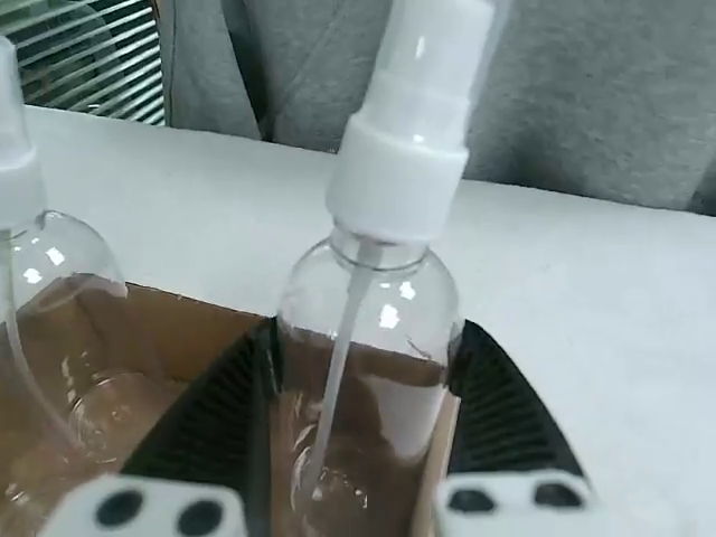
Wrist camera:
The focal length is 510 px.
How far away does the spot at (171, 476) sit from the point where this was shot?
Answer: Approx. 0.081 metres
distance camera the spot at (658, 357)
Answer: Approx. 0.254 metres
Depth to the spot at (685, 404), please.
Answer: Approx. 0.234 metres
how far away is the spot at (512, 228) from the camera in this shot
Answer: Approx. 0.332 metres
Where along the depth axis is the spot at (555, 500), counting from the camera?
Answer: Approx. 0.074 metres
